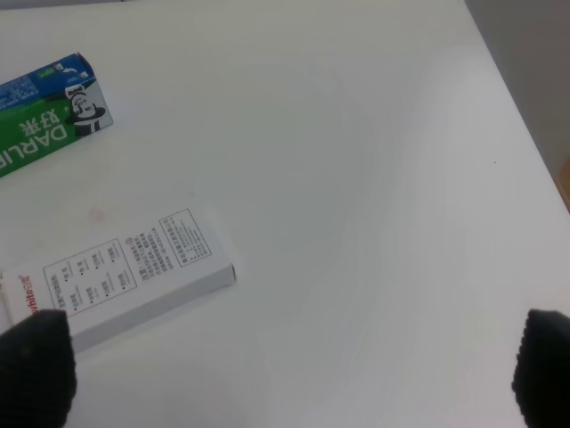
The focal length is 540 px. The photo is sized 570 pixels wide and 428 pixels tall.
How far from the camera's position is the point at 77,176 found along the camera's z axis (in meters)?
0.476

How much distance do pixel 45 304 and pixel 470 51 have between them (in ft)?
1.572

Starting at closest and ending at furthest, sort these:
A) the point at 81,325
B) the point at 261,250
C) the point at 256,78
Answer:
the point at 81,325, the point at 261,250, the point at 256,78

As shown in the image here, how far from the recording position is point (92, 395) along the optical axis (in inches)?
14.35

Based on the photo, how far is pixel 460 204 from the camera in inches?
18.20

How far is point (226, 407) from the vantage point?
36.0cm

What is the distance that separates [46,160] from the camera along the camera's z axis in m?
0.486

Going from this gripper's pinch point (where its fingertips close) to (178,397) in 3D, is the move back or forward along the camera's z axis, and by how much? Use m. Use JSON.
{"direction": "forward", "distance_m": 0.244}

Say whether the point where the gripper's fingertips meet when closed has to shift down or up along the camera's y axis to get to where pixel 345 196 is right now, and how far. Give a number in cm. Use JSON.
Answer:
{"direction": "up", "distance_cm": 4.5}

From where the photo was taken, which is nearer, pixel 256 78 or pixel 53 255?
pixel 53 255

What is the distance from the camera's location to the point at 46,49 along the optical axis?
57.8cm

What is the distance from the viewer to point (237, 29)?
0.603 meters

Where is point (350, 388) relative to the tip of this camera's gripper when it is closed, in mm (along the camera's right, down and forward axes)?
(40, 88, 249)

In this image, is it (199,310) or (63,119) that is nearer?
(199,310)

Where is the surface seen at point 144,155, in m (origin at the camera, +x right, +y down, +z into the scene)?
(-0.128, -0.053, 0.491)

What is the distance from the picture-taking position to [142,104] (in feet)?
1.740

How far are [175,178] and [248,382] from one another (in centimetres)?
19.3

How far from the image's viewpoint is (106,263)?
0.399 meters

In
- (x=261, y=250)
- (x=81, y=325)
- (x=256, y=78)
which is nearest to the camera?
(x=81, y=325)

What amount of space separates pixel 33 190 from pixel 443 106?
0.384 m

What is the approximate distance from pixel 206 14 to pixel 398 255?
365 millimetres

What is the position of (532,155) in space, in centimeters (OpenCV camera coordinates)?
(22.2, -5.3, 49.7)

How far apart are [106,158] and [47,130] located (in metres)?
0.052

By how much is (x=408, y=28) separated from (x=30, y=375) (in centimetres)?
58.6

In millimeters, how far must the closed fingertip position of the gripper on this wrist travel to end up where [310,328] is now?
279

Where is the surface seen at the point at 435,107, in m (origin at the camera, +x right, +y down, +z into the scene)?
(0.145, -0.104, 0.533)

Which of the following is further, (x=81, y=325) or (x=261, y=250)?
(x=261, y=250)
